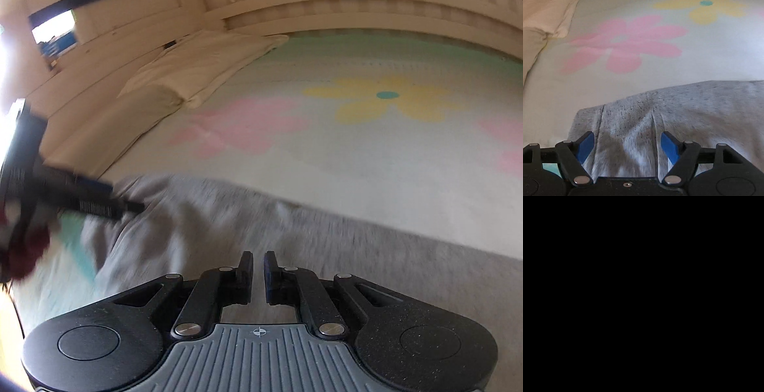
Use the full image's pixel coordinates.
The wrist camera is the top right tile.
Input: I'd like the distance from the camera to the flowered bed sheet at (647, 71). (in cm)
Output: 23.8 centimeters
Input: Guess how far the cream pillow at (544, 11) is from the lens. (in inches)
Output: 14.0 inches
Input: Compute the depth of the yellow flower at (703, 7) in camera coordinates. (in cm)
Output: 34.6 centimeters
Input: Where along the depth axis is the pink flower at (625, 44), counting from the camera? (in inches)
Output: 11.2 inches
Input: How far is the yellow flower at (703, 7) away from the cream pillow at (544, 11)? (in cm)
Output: 47.5 centimeters
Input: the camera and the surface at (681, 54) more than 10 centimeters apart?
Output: yes
